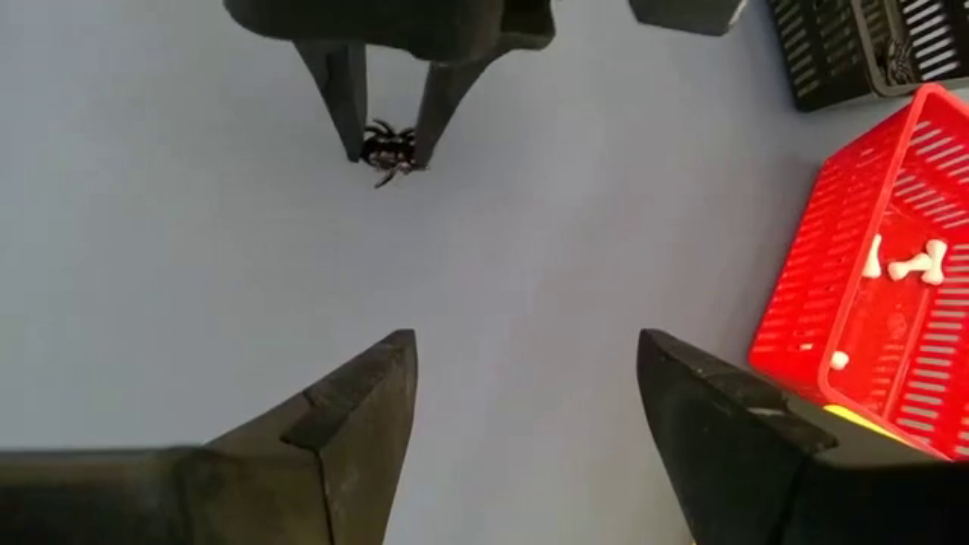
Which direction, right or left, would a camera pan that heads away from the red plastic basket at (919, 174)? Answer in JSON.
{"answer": "left"}
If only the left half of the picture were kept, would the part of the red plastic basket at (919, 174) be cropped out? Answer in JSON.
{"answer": "yes"}
